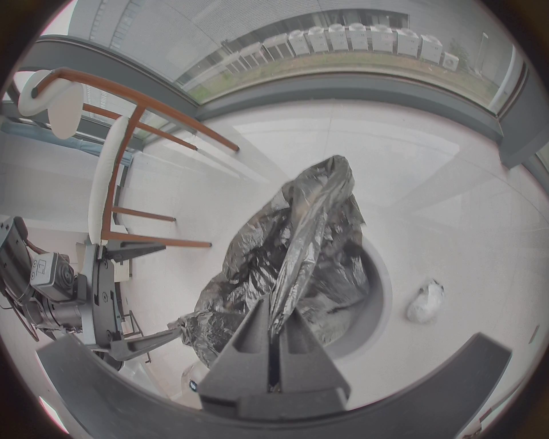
Question: Relative to the camera, is point (398, 277) nearer than point (360, 112)? True or false?
Answer: True.

Question: Depth-wise, point (334, 98) or point (219, 234): which comes first? Reply in plain English.
Answer: Point (334, 98) is nearer the lens.

Question: Point (212, 200) is how far from point (219, 234)? In inches, please. Reply in plain English.
Answer: About 6.0 inches.

Question: what's the real distance point (398, 277) to point (151, 296)
In inches, please. Reply in plain English.
Answer: I'd say 58.8 inches.

Question: which of point (262, 167) and point (151, 296) does the camera see from farther away
Reply in plain English.
Answer: Point (151, 296) sits farther back.

